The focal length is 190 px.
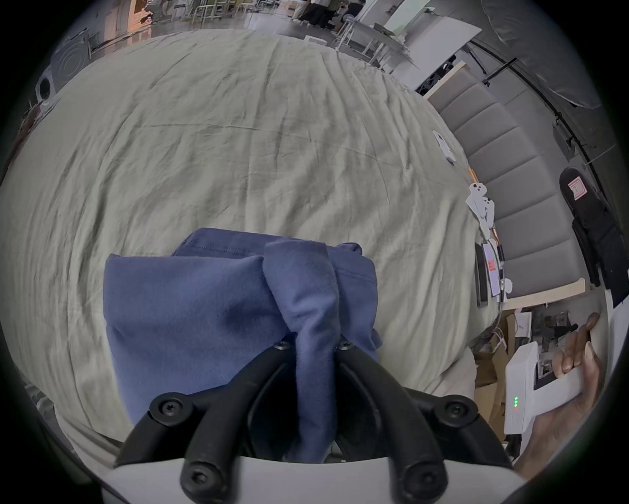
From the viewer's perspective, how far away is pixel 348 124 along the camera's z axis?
0.919ft

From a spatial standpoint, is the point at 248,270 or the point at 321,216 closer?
the point at 248,270

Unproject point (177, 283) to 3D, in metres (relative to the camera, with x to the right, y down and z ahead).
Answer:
(-0.091, 0.020, 0.102)

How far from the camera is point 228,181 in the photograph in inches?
6.70

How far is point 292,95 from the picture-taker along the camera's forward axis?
249mm

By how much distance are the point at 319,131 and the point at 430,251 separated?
10.26 inches

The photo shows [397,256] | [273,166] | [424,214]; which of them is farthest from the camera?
[424,214]

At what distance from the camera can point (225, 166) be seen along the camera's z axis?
173 mm

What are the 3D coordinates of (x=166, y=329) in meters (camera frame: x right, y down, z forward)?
(-0.099, 0.051, 0.092)

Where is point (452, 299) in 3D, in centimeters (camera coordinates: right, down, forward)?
(24.9, 8.5, 27.0)

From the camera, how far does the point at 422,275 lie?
0.25 meters

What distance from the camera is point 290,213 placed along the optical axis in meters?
0.19

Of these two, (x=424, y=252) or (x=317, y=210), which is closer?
(x=317, y=210)

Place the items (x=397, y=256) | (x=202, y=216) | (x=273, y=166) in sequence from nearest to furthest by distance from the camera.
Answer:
1. (x=202, y=216)
2. (x=273, y=166)
3. (x=397, y=256)

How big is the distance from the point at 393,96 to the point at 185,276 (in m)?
0.74

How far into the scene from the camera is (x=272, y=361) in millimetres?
76

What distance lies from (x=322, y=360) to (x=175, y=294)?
10.0cm

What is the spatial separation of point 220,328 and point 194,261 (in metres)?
0.05

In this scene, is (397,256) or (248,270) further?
(397,256)

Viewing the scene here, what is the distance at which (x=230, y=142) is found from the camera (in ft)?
0.60

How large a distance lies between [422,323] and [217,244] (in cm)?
27.0

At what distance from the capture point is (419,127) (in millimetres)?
434

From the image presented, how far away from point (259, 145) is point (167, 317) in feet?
0.66
